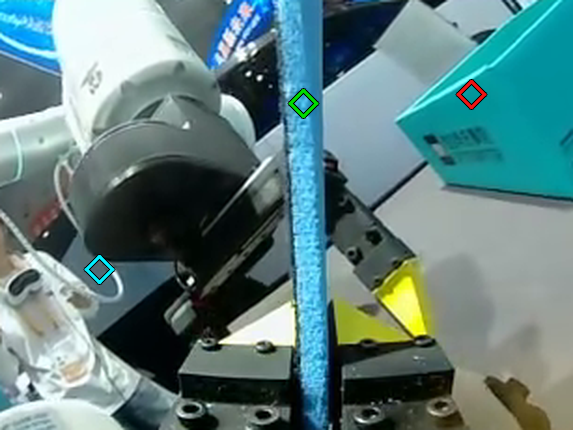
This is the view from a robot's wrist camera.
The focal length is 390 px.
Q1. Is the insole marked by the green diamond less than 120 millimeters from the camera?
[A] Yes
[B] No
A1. [A]

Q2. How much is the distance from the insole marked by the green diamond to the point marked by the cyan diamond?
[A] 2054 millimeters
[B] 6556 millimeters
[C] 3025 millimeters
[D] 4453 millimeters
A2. [C]

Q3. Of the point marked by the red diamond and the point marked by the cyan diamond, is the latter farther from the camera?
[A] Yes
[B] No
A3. [A]

